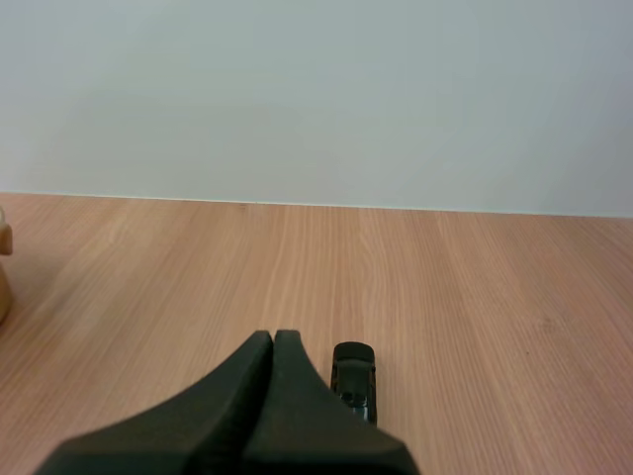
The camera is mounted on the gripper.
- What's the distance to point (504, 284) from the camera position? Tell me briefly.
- Approximately 0.333 meters.
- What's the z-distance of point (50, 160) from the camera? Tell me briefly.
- About 0.425 meters from the camera.
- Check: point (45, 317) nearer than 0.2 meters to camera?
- No
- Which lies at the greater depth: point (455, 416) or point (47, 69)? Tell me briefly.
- Point (47, 69) is the farther one.
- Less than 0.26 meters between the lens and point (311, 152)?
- No
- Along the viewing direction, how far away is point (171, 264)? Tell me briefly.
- Point (171, 264) sits about 0.349 meters away.
